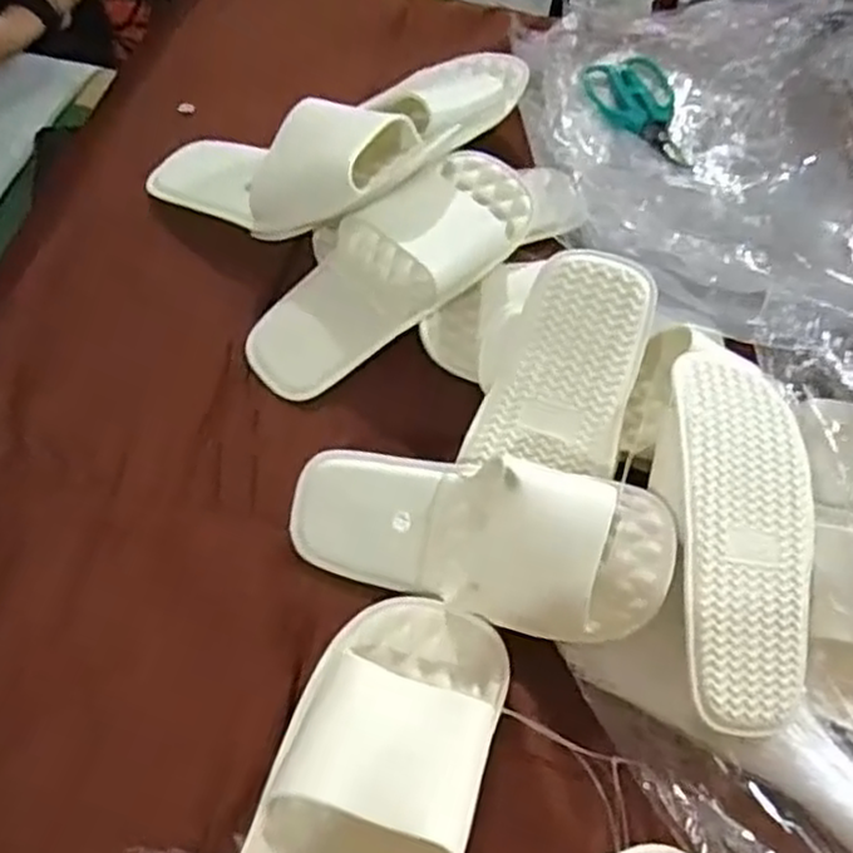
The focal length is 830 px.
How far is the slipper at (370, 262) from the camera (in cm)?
61.1
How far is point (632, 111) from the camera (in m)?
0.762
